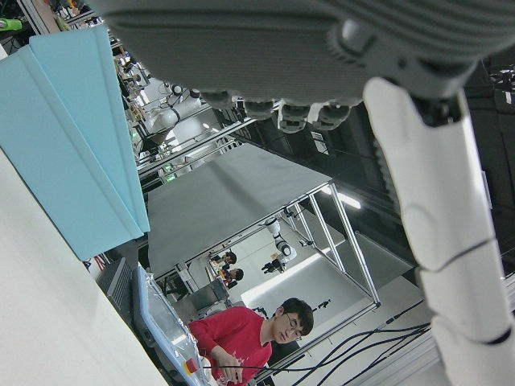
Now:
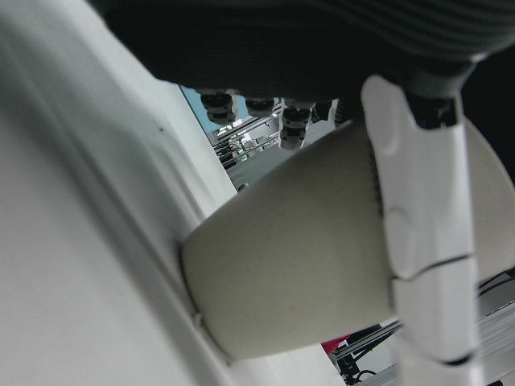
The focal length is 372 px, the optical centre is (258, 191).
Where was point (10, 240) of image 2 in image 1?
out of view
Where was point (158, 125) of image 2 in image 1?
out of view
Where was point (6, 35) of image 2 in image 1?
out of view
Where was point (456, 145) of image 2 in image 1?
moved
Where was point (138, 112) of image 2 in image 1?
out of view
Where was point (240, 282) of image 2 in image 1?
out of view
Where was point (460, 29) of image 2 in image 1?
on the gripper
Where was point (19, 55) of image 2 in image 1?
out of view
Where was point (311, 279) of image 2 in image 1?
out of view
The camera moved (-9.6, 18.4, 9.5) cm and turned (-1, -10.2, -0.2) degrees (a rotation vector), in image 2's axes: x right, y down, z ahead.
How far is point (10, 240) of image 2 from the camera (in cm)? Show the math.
In image 1: out of view, so can't triangulate
Estimated depth ~ 6.3 cm
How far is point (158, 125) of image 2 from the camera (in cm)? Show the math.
In image 1: out of view, so can't triangulate
Estimated depth ~ 23.7 cm
